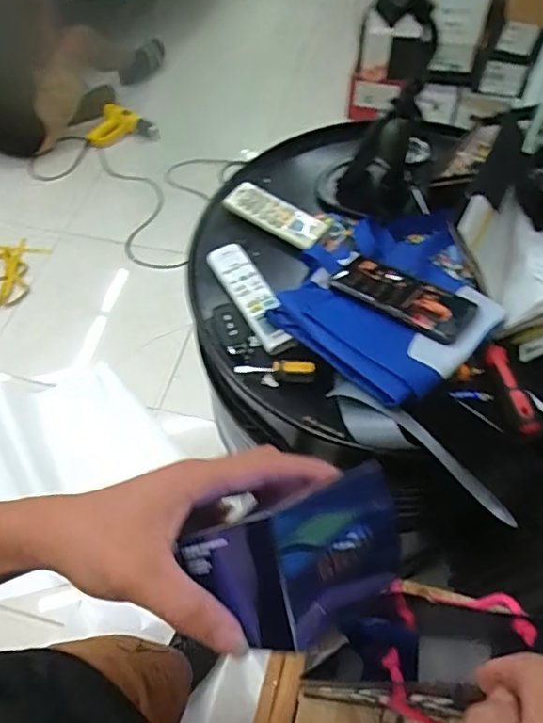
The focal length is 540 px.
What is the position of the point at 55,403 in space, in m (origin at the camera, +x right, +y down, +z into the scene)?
(-0.689, 0.134, 1.735)

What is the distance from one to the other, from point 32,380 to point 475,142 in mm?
1465

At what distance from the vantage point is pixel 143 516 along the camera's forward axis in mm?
289

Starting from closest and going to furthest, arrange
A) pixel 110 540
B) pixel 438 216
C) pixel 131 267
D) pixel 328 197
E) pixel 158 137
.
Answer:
pixel 110 540 → pixel 438 216 → pixel 328 197 → pixel 131 267 → pixel 158 137

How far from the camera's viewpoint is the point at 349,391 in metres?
0.611

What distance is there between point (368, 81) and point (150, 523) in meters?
2.163

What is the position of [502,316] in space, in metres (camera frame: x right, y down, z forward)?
(0.266, -0.051, 0.628)

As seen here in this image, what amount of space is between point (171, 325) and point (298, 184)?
0.982 m

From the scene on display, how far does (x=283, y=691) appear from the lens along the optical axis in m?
0.632

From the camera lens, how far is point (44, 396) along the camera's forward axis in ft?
5.693

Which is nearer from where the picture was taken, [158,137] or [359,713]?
[359,713]

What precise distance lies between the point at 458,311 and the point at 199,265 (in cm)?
35.3

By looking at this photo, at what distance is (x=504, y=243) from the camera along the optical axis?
695 mm

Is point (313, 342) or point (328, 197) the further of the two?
point (328, 197)

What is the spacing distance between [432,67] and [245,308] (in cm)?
174.7

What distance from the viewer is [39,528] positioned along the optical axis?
0.989 feet

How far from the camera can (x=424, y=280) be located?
2.212 feet

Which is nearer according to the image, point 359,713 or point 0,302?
point 359,713

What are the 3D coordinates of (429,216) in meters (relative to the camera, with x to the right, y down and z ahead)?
(0.212, -0.195, 0.731)

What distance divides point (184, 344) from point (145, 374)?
0.172m

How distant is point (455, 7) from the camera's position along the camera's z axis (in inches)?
68.56

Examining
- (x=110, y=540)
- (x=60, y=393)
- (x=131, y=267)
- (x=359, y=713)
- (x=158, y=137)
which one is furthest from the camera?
(x=158, y=137)

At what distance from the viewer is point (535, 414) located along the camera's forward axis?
607mm
